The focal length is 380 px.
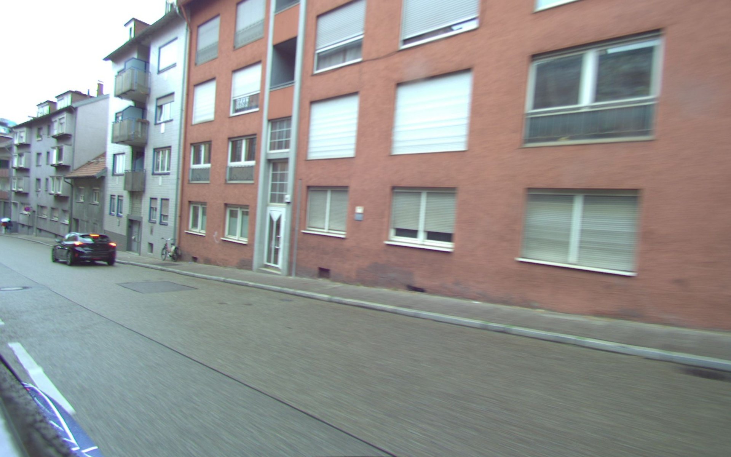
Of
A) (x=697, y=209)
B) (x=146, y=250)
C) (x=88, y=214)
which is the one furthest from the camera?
(x=88, y=214)

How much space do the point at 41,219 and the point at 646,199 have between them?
170 ft

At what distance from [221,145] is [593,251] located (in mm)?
14446

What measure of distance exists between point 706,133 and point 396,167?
6067mm

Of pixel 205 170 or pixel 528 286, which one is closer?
pixel 528 286

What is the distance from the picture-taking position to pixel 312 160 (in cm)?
1239

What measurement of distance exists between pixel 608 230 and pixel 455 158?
3.46m

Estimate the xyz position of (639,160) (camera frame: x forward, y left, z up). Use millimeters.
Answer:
(6643, -4894, 1130)

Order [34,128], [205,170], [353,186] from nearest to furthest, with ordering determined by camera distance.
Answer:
[353,186] < [205,170] < [34,128]

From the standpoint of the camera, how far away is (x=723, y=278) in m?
5.92

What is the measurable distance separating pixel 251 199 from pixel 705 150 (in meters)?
13.0

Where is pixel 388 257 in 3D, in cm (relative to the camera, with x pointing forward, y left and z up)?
(1024, -78, -79)

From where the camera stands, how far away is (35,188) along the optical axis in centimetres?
4235

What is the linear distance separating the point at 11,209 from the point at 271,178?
52667 mm

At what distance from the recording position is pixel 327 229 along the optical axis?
39.5 feet

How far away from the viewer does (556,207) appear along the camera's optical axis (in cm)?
768

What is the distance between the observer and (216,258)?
53.7 ft

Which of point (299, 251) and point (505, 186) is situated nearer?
point (505, 186)

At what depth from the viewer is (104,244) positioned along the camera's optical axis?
15801 mm

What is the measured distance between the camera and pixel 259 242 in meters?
14.2

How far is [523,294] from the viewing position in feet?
25.9

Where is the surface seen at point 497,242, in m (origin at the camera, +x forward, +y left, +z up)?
(8.28, -3.01, -0.32)

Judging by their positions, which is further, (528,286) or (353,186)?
(353,186)
